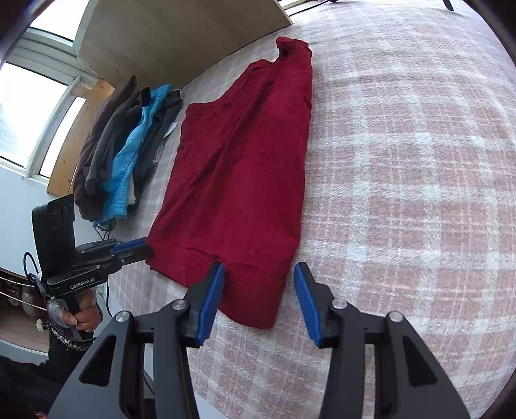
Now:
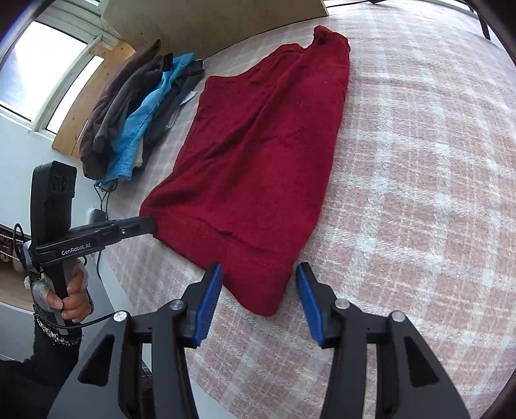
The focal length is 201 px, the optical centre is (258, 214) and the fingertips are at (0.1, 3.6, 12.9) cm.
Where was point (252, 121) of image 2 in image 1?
[224, 145]
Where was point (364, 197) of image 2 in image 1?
[349, 205]
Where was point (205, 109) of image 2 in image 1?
[186, 139]
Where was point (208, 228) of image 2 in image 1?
[199, 254]
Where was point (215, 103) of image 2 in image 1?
[194, 131]
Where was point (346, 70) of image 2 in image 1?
[308, 77]
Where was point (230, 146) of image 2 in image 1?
[209, 172]
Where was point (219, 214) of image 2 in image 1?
[206, 239]
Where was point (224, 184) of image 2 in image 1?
[206, 210]
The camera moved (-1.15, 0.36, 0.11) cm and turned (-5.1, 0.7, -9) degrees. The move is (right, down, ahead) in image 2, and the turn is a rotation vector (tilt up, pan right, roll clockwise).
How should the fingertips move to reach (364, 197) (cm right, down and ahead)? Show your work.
Match in image 1: (349, 205)
Lens distortion: too large to triangulate
Depth ≈ 11.0 cm
Right of the camera ≈ 6.5 cm
Down from the camera ≈ -1.0 cm
From the fingertips = (right, down, depth) − fingertips = (6.5, -1.0, 11.0) − (0.1, 3.6, 12.9) = (6.4, -4.6, -1.9) cm
Between the fingers? no
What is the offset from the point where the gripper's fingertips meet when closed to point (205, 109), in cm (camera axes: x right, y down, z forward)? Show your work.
Match in image 1: (186, 139)
Lens distortion: large, but it has little effect on this depth
Without the rotation = (186, 139) rotated by (5.1, -0.7, 9) degrees = (195, 106)
Parallax in x = 195 − 205 = -10 px
Pixels from centre = 195 − 258 = -63 px
Depth = (focal length × move right − pixels from centre × move ahead) / parallax = (201 × (-1.15) − (-63) × 0.11) / (-10) = (-231.15 − (-6.93)) / (-10) = -224.22 / (-10) = 22.4 cm
Right of the camera ≈ -6.7 cm
Down from the camera ≈ -13.4 cm
From the fingertips = (right, down, depth) − fingertips = (-6.7, -13.4, 22.4) − (0.1, 3.6, 12.9) = (-6.8, -17.0, 9.5) cm
Between the fingers? no
